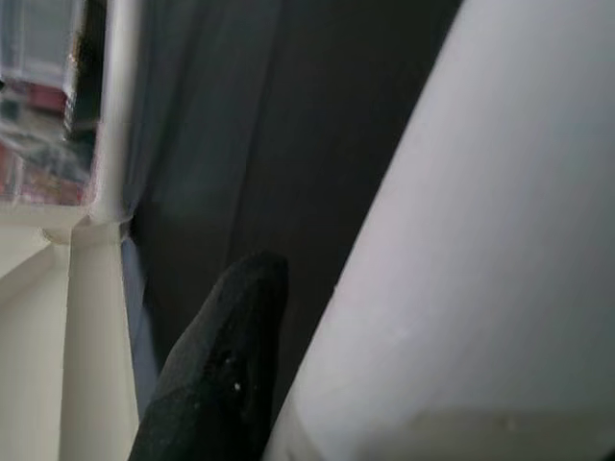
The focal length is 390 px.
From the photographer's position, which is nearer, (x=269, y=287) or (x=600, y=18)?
(x=600, y=18)

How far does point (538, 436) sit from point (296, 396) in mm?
39

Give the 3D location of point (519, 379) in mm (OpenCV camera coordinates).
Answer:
(33, 24, 61)

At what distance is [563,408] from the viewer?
2.41 inches

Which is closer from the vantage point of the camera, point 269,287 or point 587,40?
point 587,40

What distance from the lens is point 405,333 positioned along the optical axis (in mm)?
65

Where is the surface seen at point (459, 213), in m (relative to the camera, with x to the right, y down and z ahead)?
(0.024, -0.002, 0.062)

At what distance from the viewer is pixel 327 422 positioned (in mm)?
67

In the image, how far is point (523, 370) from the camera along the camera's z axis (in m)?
0.061

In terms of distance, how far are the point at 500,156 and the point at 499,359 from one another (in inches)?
1.25

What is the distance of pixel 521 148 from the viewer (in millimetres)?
59

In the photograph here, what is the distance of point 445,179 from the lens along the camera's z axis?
0.209 ft

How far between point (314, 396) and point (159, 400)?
2.6 cm

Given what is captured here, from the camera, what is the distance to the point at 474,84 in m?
0.063

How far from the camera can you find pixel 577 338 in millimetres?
60

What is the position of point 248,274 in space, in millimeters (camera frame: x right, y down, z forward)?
(-12, 10, 79)

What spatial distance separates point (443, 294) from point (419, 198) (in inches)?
0.64

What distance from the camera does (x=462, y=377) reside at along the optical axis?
0.062m
